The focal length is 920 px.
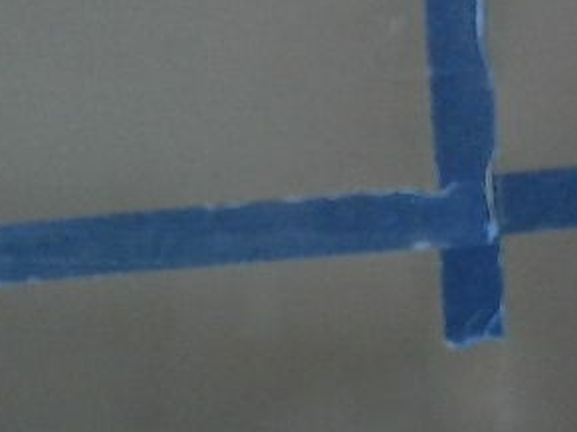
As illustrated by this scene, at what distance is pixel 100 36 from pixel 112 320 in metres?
0.046

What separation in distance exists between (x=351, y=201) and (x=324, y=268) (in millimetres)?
12

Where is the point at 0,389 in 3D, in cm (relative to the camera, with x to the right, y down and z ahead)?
(-4.8, 2.9, 15.4)

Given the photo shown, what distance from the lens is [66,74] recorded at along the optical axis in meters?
0.142

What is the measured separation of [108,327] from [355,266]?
1.65 inches

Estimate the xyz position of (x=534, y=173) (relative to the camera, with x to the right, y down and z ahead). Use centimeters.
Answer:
(3.9, -0.7, 14.3)

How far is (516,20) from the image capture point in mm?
138

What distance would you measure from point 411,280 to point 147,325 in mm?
44

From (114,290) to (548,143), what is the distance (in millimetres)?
73

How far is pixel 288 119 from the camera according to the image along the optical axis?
14.3 centimetres

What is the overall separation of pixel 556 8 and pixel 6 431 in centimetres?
11.2

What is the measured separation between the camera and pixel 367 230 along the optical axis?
0.479ft

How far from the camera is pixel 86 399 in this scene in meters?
0.154

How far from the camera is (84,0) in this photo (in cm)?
14.0

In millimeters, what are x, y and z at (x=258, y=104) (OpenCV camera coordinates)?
(-5, -17, 142)

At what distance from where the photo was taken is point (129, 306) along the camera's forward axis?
0.150m

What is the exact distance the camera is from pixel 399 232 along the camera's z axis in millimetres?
146

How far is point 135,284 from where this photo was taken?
0.490ft
